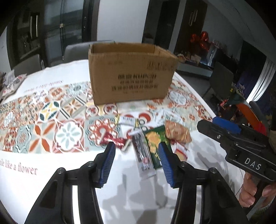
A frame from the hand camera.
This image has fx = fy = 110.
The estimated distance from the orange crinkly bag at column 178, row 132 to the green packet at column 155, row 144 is 6 centimetres.
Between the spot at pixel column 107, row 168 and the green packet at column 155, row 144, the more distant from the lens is the green packet at column 155, row 144.
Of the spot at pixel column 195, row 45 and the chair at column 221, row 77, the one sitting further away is the spot at pixel column 195, row 45.
